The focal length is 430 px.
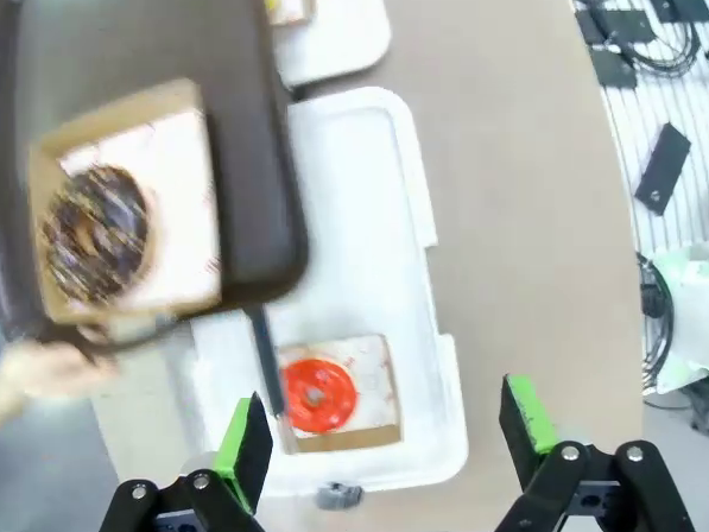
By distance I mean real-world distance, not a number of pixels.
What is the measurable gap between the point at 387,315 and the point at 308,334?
92 millimetres

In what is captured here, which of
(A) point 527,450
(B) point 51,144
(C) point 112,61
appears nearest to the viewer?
(A) point 527,450

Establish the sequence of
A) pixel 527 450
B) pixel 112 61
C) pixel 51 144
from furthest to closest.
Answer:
pixel 112 61
pixel 51 144
pixel 527 450

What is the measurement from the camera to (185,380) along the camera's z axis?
484mm

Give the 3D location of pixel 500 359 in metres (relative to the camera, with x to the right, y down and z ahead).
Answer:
(0.167, 0.106, 0.465)

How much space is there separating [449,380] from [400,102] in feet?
0.989

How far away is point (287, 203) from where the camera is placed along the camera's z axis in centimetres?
25.1

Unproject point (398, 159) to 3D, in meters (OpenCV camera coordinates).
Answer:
(0.047, -0.114, 0.450)

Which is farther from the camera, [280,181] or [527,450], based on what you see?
[280,181]

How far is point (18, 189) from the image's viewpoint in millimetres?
285

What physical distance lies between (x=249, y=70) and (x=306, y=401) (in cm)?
34.2

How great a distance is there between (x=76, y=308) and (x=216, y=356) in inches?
10.30

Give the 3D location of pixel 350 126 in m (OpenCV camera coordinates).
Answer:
(-0.003, -0.152, 0.452)

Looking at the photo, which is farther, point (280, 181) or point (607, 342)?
point (607, 342)

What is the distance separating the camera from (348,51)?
1.437 ft

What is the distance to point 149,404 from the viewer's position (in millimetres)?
524

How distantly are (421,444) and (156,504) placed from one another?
1.385ft

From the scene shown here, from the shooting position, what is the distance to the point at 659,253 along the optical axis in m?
0.560

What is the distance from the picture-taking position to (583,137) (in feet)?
1.437

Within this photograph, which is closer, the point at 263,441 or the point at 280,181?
the point at 263,441

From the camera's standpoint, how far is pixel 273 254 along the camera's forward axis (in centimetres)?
24.9

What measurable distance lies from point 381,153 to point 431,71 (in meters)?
0.115

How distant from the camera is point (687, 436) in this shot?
1.202 m
